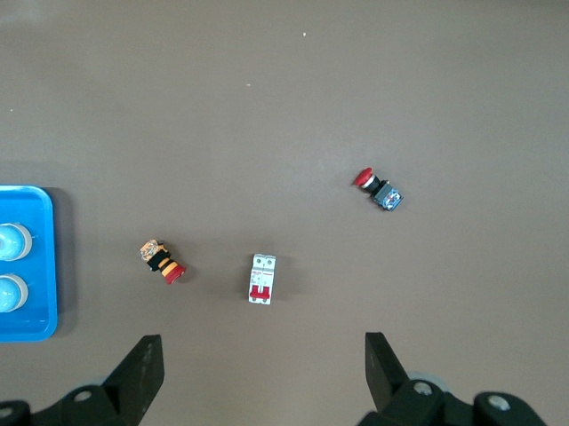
**Vertically, in the tool's frame, how far is it from the tool tip's line to the red disc at (366, 173)? [centimeters] No need to be exact. Leave out the unit. Positive means up.**
+8

**Relative to my gripper, is the red disc at (366, 173) on the left or the right?**
right

**What is the remaining forward travel for the fingers to reach the red disc at (366, 173)? [centimeters] No need to be exact. Leave out the unit.**
41

